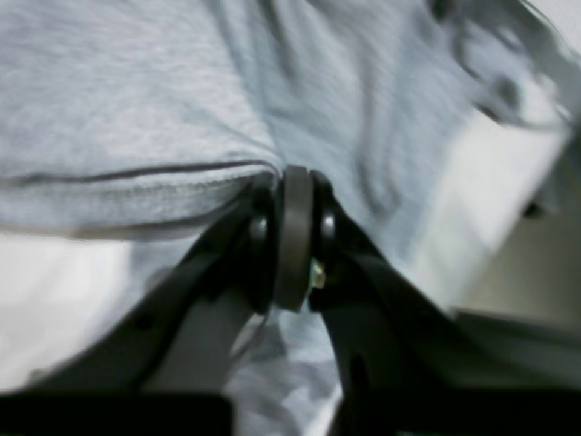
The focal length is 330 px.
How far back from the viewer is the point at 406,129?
0.863ft

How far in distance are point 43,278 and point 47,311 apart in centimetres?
1.7

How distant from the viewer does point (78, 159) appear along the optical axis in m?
0.166

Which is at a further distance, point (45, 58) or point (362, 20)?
point (362, 20)

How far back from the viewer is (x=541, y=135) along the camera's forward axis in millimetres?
331

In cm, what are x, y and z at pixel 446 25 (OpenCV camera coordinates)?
(14.0, -17.4, 29.9)

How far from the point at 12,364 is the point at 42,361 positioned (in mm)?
13

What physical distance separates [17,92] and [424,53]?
0.961 ft

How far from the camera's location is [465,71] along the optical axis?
301 mm

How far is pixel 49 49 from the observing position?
18.2cm

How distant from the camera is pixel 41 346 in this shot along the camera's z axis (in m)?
0.159

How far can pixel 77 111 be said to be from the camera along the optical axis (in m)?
0.177

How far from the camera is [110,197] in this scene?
0.169 m

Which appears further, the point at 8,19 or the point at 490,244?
the point at 490,244

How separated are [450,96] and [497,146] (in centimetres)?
6.7

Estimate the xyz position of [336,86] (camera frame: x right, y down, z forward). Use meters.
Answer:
(0.034, -0.097, 0.245)

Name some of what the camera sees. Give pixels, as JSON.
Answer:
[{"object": "t-shirt", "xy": [102, 109]}]

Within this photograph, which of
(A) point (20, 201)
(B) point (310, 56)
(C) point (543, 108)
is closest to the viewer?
(A) point (20, 201)
